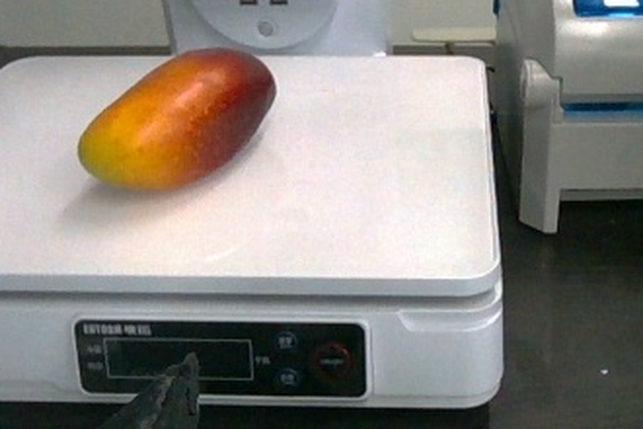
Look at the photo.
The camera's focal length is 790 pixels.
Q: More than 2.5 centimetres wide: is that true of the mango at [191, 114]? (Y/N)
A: Y
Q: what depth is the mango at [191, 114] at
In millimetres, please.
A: 389 millimetres
